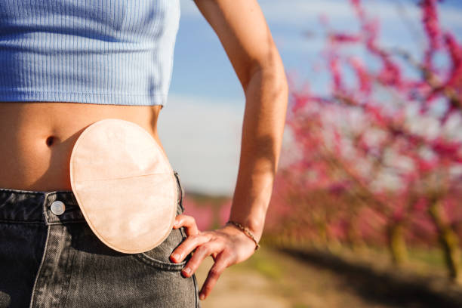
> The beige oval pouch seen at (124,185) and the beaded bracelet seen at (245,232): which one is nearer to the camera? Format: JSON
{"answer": "beige oval pouch"}
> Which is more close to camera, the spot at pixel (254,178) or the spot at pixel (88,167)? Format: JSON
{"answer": "spot at pixel (88,167)"}
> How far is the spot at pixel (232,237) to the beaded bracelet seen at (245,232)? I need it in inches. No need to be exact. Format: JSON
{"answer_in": 1}
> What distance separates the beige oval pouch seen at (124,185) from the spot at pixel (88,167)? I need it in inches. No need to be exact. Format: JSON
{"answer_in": 2}
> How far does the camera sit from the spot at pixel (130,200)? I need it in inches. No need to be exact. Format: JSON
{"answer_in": 30}
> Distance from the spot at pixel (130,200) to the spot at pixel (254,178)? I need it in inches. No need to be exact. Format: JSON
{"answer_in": 9}
